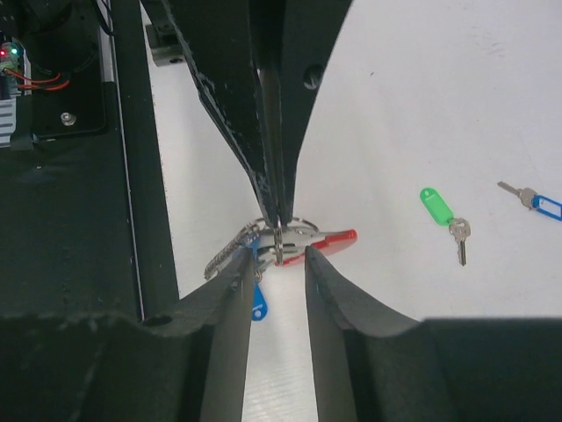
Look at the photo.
**Relative to the gripper's fingertips, which is farther away, the thin silver key @ (459,228) or the blue-tagged key @ (260,305)?**
The thin silver key

**To reach the blue-tagged key @ (260,305), which way would the green-tagged key @ (432,200) need to slide across the image, right or left?**
Left

**To reach the green-tagged key @ (432,200) in this image, which way should the blue-tagged key @ (260,305) go vertically?**
Up

